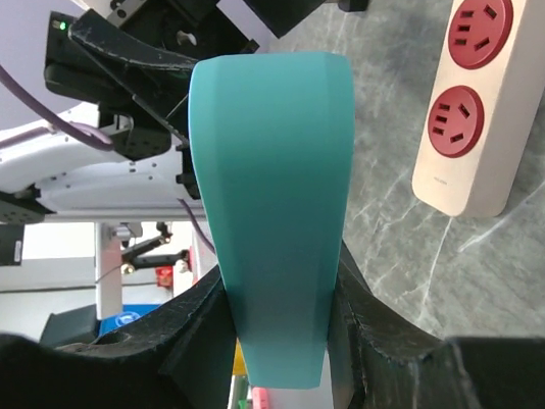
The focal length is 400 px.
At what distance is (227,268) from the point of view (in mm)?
102

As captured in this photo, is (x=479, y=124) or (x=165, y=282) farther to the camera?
(x=165, y=282)

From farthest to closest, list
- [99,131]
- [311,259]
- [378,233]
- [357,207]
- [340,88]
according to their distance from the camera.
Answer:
[99,131]
[357,207]
[378,233]
[311,259]
[340,88]

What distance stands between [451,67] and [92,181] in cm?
46.8

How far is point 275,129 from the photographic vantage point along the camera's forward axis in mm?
75

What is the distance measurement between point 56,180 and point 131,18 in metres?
0.323

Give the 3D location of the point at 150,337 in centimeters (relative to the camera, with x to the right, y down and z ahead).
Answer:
(-2.3, 2.5, 7.6)

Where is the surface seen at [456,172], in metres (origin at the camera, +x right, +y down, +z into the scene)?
(0.096, -0.016, 0.203)

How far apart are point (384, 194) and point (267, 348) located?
0.229 meters

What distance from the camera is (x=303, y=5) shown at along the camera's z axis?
27.7 cm

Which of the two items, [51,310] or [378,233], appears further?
[51,310]

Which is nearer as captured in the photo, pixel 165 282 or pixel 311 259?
pixel 311 259

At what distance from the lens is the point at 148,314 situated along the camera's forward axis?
9.2cm

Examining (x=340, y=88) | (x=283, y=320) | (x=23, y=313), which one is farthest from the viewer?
(x=23, y=313)

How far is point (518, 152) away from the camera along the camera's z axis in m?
0.193

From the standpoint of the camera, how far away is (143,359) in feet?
0.197

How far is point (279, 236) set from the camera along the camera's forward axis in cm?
9.2

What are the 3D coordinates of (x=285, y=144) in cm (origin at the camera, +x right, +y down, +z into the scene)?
(0.2, -1.1, 7.6)

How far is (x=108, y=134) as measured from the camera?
0.417 metres

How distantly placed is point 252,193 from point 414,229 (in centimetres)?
23.4

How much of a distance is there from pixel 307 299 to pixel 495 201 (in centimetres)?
14.4

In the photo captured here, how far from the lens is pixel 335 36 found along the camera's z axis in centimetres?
43.8
